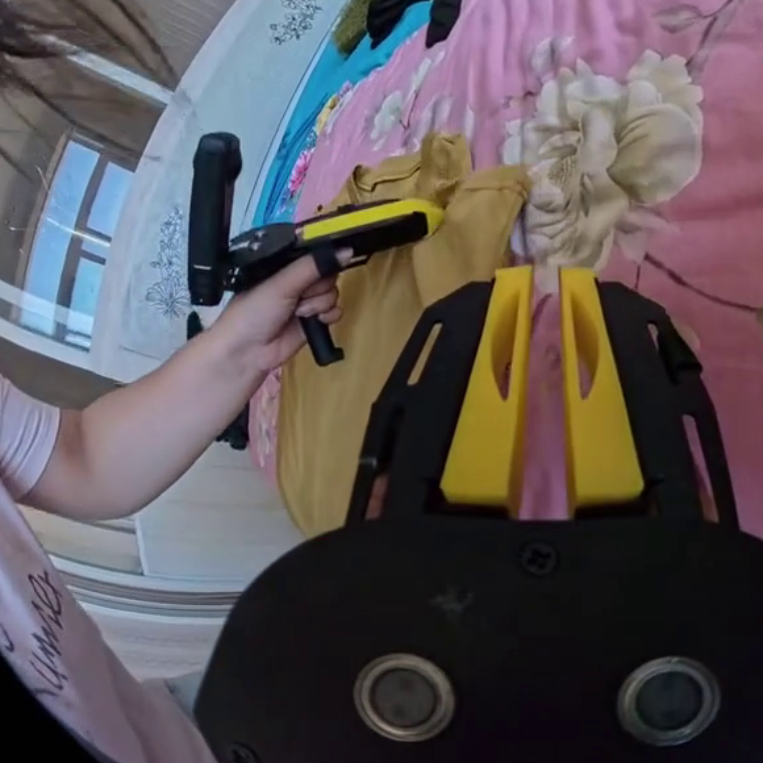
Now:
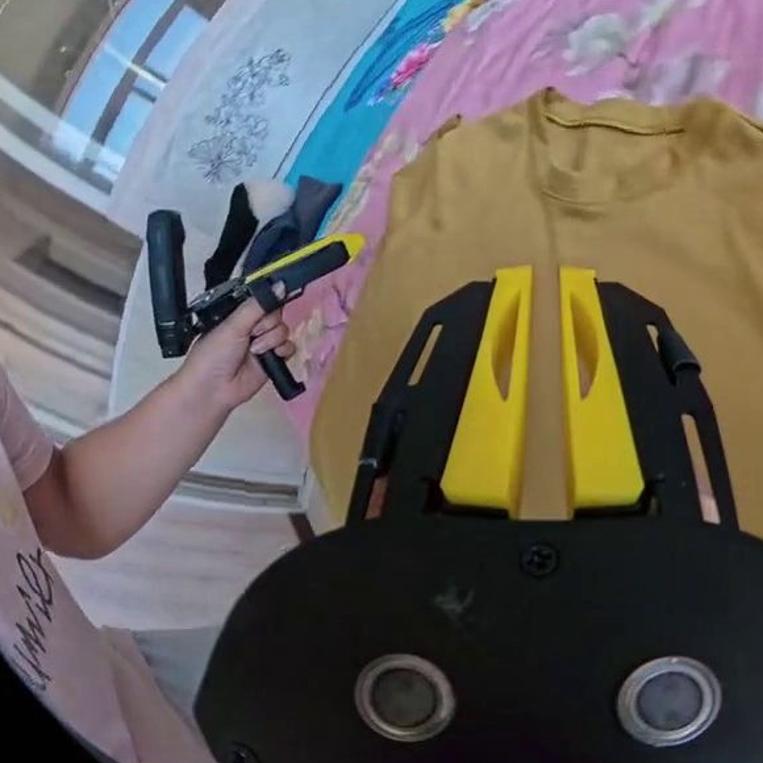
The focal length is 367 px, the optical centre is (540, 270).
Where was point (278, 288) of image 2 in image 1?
moved
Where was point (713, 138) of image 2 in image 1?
[437, 162]
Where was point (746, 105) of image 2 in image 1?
[459, 127]
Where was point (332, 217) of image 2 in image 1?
hidden
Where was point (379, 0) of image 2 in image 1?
[268, 121]
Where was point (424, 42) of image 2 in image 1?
[305, 150]
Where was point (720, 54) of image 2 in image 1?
[447, 94]
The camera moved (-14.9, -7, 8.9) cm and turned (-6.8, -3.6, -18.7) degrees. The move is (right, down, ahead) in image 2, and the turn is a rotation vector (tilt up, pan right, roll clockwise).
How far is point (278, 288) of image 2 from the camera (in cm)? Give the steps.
Same point in image 1: it moved, so can't triangulate
Depth ≈ 23.7 cm
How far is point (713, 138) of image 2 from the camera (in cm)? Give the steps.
Same point in image 1: (437, 162)
Lens distortion: too large to triangulate
Depth ≈ 22.4 cm
